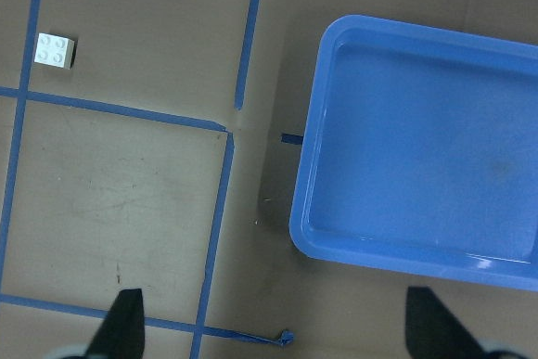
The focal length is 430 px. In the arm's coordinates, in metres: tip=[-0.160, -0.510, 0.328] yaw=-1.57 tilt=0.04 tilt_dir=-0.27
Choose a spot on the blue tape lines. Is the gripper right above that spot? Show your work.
Blue tape lines: pixel (121, 109)
Where the gripper would land: (251, 168)
Gap right in the picture ≈ -0.148 m
Gap up in the picture ≈ 0.069 m
Picture right, in the arm's axes = (cos(yaw), sin(yaw)) = (cos(-1.57), sin(-1.57)) = (0.001, -1.000)
Picture up, in the arm's axes = (-sin(yaw), cos(yaw)) = (1.000, 0.001)
Move = gap right · picture right + gap up · picture up = -0.148 · (0.001, -1.000) + 0.069 · (1.000, 0.001) = (0.069, 0.148) m
New position = tip + move = (-0.160, -0.510) + (0.069, 0.148) = (-0.091, -0.362) m
Length of the move = √(0.069² + 0.148²) = 0.163 m
Lined up (within 0.02 m)? 0.163 ≥ 0.02, so no
